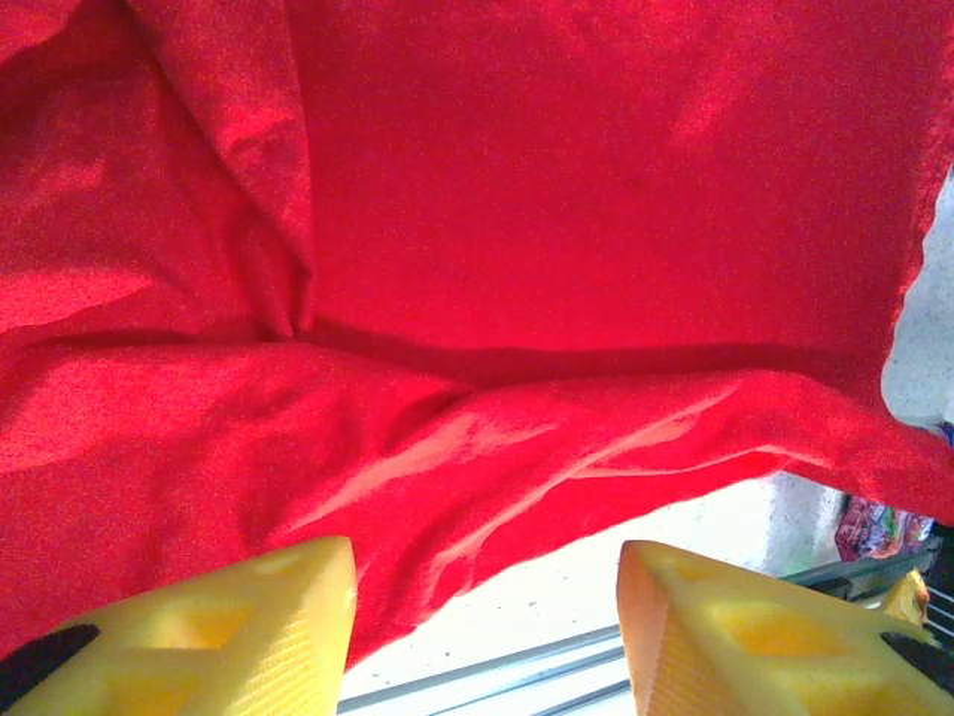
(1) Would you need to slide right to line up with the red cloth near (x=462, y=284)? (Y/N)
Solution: N.
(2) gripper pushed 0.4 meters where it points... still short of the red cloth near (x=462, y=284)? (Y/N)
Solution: N.
